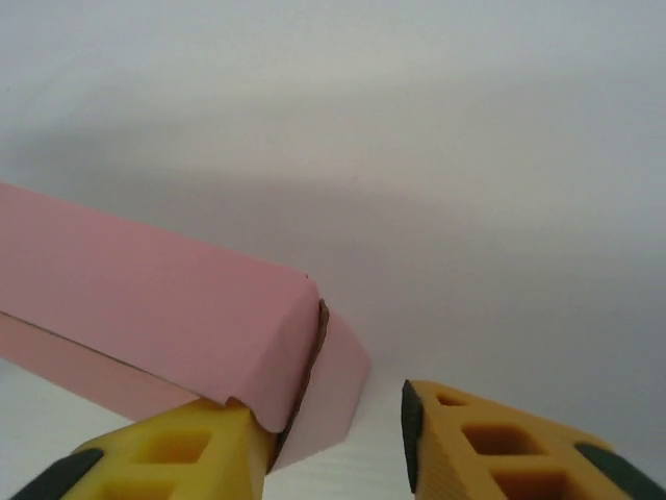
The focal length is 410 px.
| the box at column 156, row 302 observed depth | 9 centimetres. |
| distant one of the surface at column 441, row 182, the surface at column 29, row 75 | The surface at column 29, row 75. |
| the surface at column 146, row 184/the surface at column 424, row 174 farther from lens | The surface at column 146, row 184. |
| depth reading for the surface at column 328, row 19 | 27 centimetres. |
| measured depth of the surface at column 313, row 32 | 27 centimetres. |
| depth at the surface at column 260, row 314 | 9 centimetres. |
